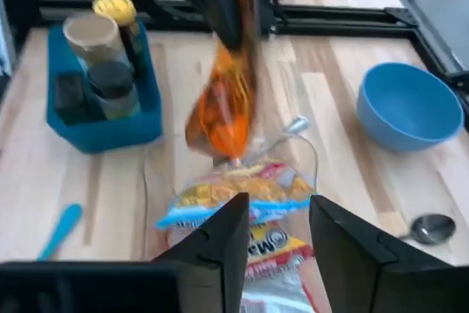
- What is the depth gap between the gripper fingertips and the spoon at (432,227), along the approach direction only, in cm? No need to be exact.
- 21 cm
- need to line up on the spoon at (432,227), how much each way
Use cm. No need to be exact.
- right: 22 cm, down: 15 cm
